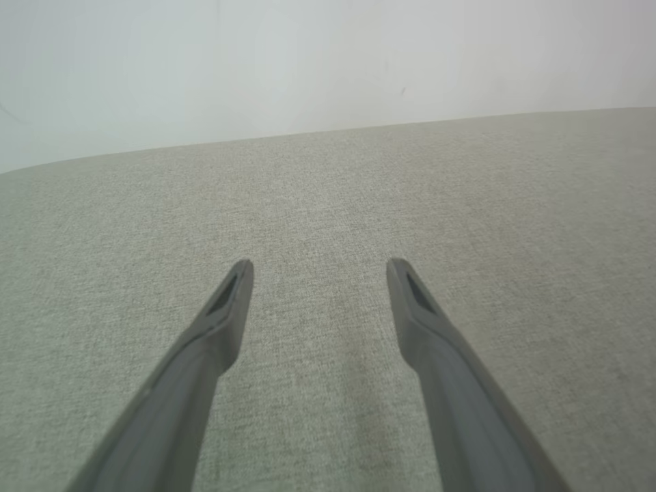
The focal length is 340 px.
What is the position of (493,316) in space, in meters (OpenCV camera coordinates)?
(0.085, 0.036, 0.169)

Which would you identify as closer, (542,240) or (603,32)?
(542,240)

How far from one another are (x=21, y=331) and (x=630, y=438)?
0.29 m

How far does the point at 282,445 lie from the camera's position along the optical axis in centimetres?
12.6

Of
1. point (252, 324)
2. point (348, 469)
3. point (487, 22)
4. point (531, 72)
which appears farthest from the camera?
point (531, 72)

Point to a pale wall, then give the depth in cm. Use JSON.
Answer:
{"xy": [288, 61], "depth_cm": 49.3}

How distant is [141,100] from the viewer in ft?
1.56

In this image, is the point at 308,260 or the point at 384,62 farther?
the point at 384,62

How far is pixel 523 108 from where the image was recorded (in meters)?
0.62

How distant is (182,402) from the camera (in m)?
0.06

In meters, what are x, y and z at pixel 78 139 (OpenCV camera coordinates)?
(-0.379, -0.163, 0.485)

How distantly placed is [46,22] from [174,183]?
350 millimetres

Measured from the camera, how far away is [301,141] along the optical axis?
348mm

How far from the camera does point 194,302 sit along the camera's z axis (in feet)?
0.57

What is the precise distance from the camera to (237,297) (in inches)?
3.48

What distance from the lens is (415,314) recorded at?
86 mm

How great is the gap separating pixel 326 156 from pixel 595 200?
21.5 cm

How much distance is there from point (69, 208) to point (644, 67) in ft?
3.09
